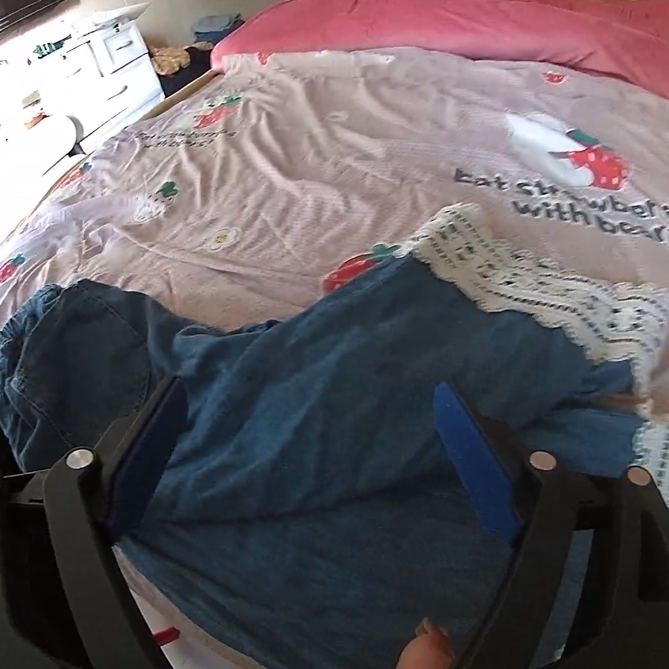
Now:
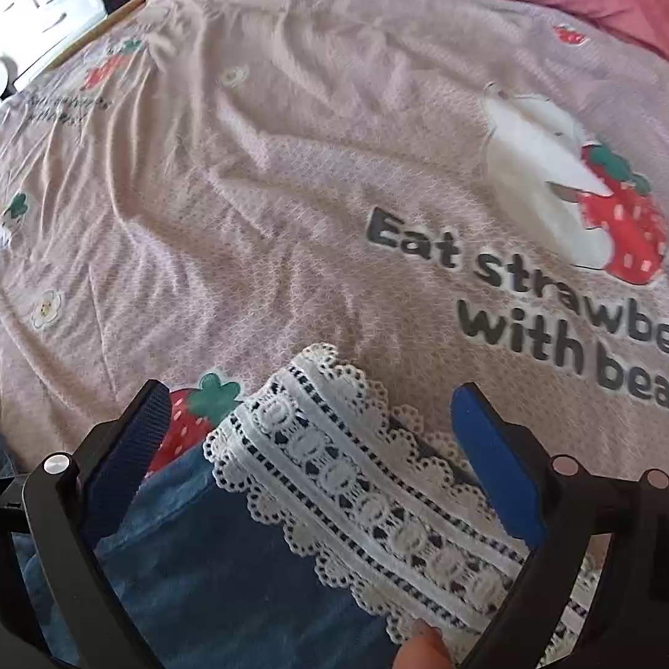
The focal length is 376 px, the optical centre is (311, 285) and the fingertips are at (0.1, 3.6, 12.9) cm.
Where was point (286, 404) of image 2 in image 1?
[443, 220]
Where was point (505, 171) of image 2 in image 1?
[524, 148]
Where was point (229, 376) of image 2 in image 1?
[392, 243]
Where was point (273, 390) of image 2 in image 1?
[433, 219]
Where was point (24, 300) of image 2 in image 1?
[192, 240]
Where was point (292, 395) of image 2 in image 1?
[445, 217]
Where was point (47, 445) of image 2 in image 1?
[238, 309]
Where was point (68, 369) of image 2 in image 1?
[254, 264]
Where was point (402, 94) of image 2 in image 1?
[456, 118]
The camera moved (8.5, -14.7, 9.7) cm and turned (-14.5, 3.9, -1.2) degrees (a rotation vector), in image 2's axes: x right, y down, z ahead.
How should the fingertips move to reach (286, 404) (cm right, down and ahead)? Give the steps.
Same point in image 1: (443, 220)
Lens distortion: small
Without the rotation = (443, 220) rotated by (14.5, -3.9, 1.2) degrees = (426, 121)
Disparity in y = 121 - 404 = -283 px
Pixels from centre = 121 - 285 = -164 px
Depth = (focal length × move down - pixels from centre × move ahead) / disparity = (376 × (-14.7) - (-164) × 9.7) / (-283) = (-5527.2 - (-1590.8)) / (-283) = -3936.4 / (-283) = 13.9 cm
Right of the camera ≈ -1.0 cm
Down from the camera ≈ 4.6 cm
From the fingertips = (right, down, depth) - fingertips = (-1.0, 4.6, 13.9) - (0.1, 3.6, 12.9) = (-1.1, 1.0, 1.0) cm
Would closing now pinch that exact spot? maybe
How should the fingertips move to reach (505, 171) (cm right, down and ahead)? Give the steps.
Same point in image 1: (524, 148)
Lens distortion: too large to triangulate
Depth by eye ≈ 19.7 cm
Right of the camera ≈ 11.7 cm
Down from the camera ≈ -6.8 cm
From the fingertips = (right, down, depth) - fingertips = (11.7, -6.8, 19.7) - (0.1, 3.6, 12.9) = (11.6, -10.4, 6.8) cm
Would closing now pinch that exact spot? no
